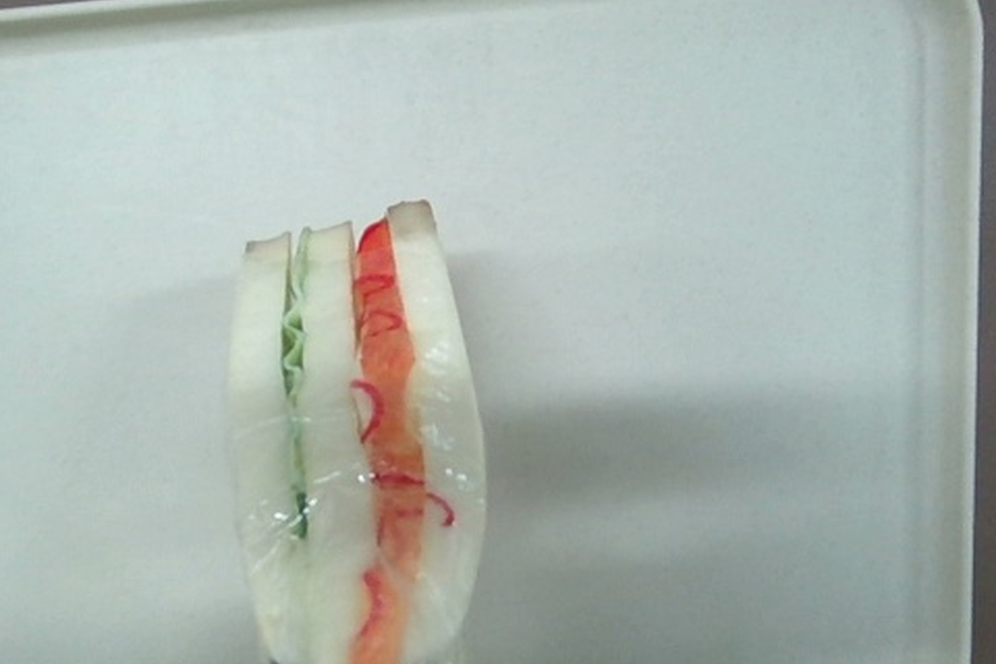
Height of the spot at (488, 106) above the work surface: 0.0 centimeters.
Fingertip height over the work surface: 10.6 centimeters.
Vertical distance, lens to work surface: 25.9 centimeters.
